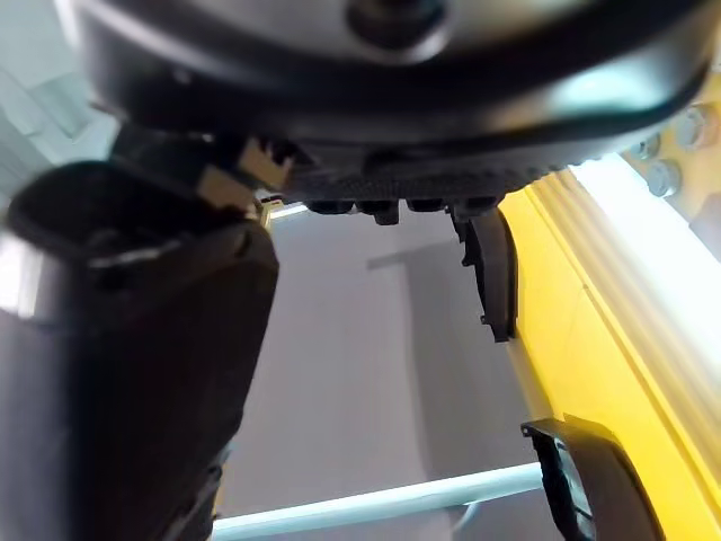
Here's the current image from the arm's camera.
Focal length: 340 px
The distance between the lens and the spot at 503,47 is four centimetres.
Relative to the camera, the spot at 300,153 sits at a depth of six centimetres.
The spot at 455,148 lies at roughly six centimetres from the camera.
